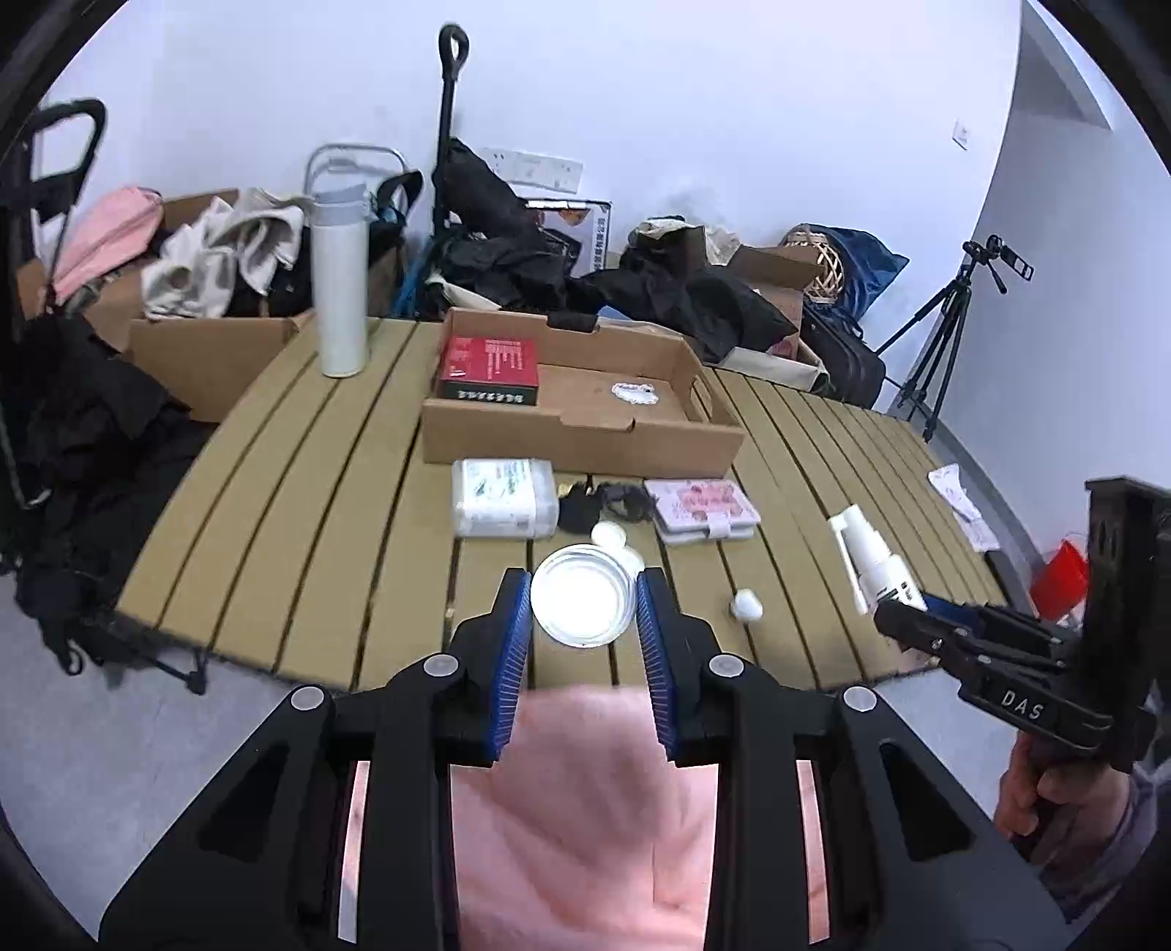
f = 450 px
Prompt: If you average the pixel positions of the white wipes pack at column 500, row 497 and the tripod at column 945, row 330, is the result to the right or left of the tripod at column 945, row 330?
[A] left [B] right
Response: [A]

Prompt: Would the centre of the photo get closer to the tripod at column 945, row 330 if the tripod at column 945, row 330 were nudged slightly leftward?
[A] yes [B] no
Response: [A]

Prompt: If the camera can't move and both are equally far away, which of the white wipes pack at column 500, row 497 or the round white lid at column 582, row 604 would need a more wide-angle setting to fill the picture?
[A] the round white lid [B] the white wipes pack
Response: [B]

Prompt: If a photographer sorted just the tripod at column 945, row 330 and the white wipes pack at column 500, row 497 into near and far layers, would the tripod at column 945, row 330 go in the background or the foreground?
[A] the foreground [B] the background
Response: [B]

Prompt: Which direction, right or left, in the image should the small white cap at column 747, row 604 be carried to place it onto the tall white flask at column 338, row 285?
[A] left [B] right
Response: [A]

